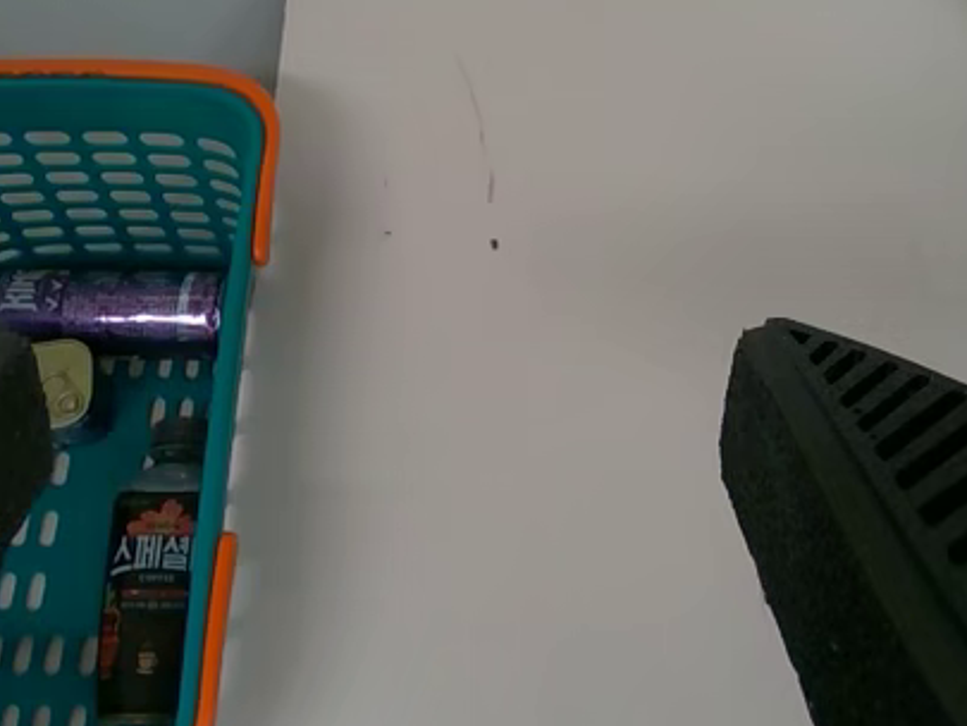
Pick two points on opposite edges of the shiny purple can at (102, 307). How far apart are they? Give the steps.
Real size ≈ 4.8 cm
Opposite edges: (102, 273), (102, 349)
Size in pixels = 349 - 273 = 76 px
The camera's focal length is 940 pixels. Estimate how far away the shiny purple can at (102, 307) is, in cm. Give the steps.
Distance = focal length · real size / size in pixels = 940 · 4.8 / 76 = 59.4 cm
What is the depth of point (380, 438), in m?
0.46
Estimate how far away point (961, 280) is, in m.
0.50
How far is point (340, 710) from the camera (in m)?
0.40
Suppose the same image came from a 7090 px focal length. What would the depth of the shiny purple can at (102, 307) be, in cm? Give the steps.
Distance = focal length · real size / size in pixels = 7090 · 4.8 / 76 = 447.8 cm
